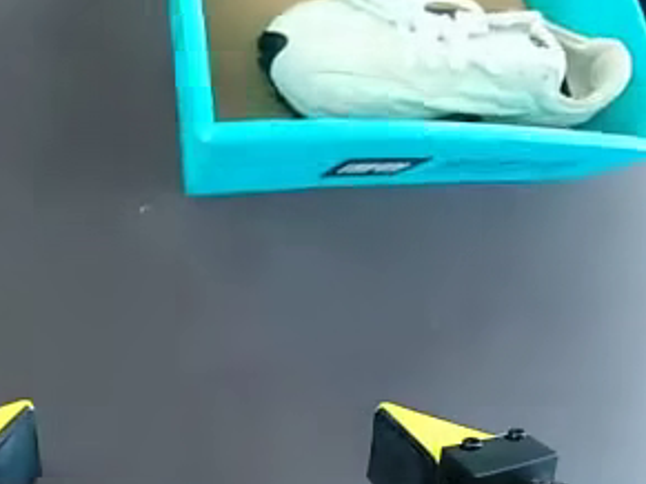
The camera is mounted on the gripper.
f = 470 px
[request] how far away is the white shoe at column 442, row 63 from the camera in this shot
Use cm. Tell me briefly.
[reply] Looking through the camera, the white shoe at column 442, row 63 is about 27.0 centimetres away.
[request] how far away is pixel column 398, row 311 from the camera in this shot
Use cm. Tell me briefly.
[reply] Looking through the camera, pixel column 398, row 311 is about 35.2 centimetres away.
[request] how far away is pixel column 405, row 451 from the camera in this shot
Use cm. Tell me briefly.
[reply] Looking through the camera, pixel column 405, row 451 is about 9.6 centimetres away.
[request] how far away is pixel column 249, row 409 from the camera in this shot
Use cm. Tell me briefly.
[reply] Looking through the camera, pixel column 249, row 409 is about 31.1 centimetres away.
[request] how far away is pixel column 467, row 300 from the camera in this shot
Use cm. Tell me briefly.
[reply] Looking through the camera, pixel column 467, row 300 is about 37.4 centimetres away.
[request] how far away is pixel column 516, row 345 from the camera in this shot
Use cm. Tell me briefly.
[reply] Looking through the camera, pixel column 516, row 345 is about 39.2 centimetres away.
